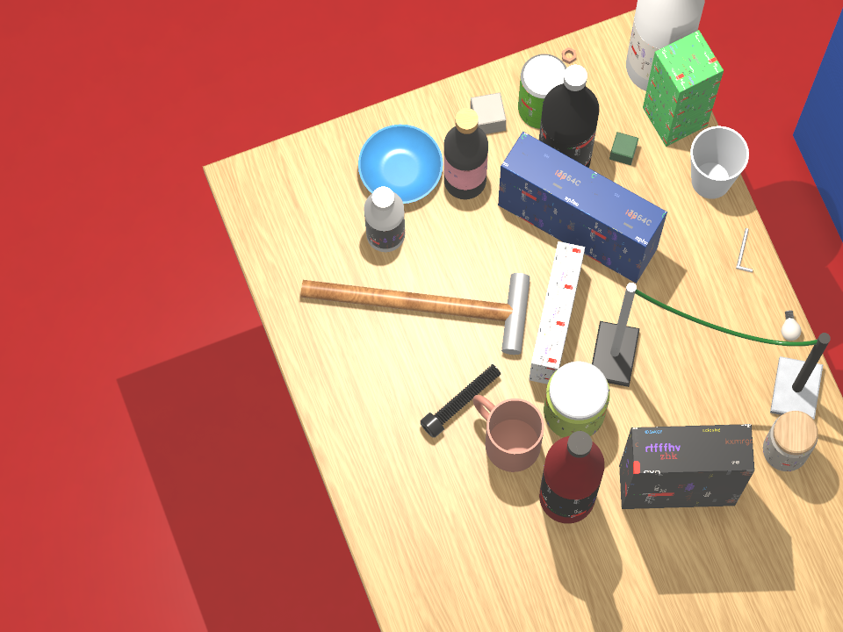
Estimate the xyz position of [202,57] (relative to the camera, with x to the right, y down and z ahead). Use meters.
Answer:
(-0.403, -0.475, 4.336)

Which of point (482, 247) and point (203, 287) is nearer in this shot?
point (482, 247)

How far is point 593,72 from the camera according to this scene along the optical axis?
11.036 feet

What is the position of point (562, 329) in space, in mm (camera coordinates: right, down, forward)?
(189, 18, 3162)

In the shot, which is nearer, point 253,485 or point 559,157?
point 559,157

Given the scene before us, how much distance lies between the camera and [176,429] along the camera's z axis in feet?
13.55

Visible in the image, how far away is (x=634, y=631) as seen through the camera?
3.13 meters

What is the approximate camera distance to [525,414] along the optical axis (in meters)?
3.17

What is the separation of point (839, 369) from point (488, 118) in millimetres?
1131

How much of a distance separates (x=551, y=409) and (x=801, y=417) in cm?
32.8

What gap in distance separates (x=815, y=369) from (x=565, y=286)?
0.36 metres

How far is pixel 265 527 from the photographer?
4079mm

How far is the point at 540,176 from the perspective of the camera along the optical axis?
124.02 inches

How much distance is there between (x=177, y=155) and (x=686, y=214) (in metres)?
1.28

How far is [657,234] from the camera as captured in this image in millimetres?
3174

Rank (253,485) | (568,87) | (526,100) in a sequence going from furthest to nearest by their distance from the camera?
1. (253,485)
2. (526,100)
3. (568,87)

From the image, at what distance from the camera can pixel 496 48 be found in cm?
433.7

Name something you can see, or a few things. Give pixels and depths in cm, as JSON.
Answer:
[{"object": "bulb", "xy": [790, 327], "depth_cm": 322.3}, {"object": "jar", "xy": [576, 399], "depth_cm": 310.4}]
